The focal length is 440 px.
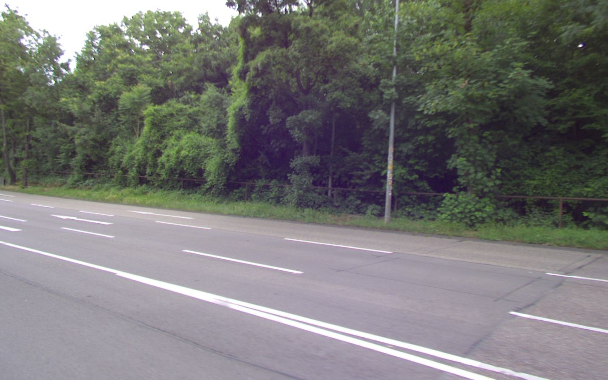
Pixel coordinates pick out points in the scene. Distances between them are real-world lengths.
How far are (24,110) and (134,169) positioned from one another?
19973 mm

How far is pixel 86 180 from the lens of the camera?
29.8m

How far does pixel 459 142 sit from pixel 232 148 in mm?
9681

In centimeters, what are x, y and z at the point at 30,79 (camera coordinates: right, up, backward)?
(-2247, 879, -3486)

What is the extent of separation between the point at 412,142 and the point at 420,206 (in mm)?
2120

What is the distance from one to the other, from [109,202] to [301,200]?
41.3 feet

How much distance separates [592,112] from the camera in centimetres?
1191

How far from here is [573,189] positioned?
40.9 feet

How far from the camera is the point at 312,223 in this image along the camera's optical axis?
14.7m

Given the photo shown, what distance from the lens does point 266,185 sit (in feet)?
64.1

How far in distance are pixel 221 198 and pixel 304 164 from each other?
423 cm

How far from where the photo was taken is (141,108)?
28.6 meters

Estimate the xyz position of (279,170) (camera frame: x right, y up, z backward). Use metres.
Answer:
(-1.11, 0.89, -20.14)

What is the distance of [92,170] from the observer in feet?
100

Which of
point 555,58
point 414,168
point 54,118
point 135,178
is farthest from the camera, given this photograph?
point 54,118

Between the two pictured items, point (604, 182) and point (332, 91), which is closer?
point (604, 182)

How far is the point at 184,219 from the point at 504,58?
10.8 metres

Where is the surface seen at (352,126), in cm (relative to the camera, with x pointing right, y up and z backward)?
(200, 260, -1859)

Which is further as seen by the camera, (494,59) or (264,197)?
(264,197)

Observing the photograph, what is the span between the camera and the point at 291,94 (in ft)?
57.8

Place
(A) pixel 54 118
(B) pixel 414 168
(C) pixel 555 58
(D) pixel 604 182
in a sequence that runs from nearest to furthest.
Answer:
(D) pixel 604 182 → (C) pixel 555 58 → (B) pixel 414 168 → (A) pixel 54 118

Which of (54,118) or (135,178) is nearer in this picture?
(135,178)

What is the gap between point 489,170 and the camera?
12819 millimetres
